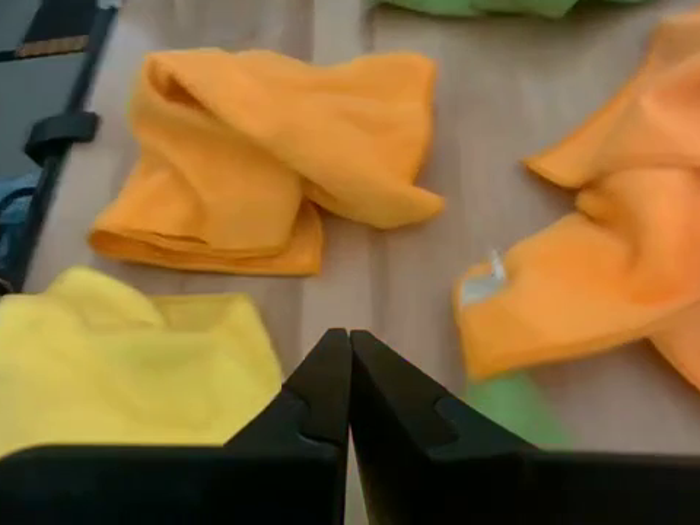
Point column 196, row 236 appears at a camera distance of 26.0 cm.
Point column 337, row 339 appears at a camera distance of 9.9 cm.
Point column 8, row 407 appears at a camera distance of 17.2 cm.
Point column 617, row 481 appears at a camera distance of 3.7 cm.
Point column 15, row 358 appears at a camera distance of 18.8 cm.
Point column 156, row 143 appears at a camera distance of 24.4 cm.
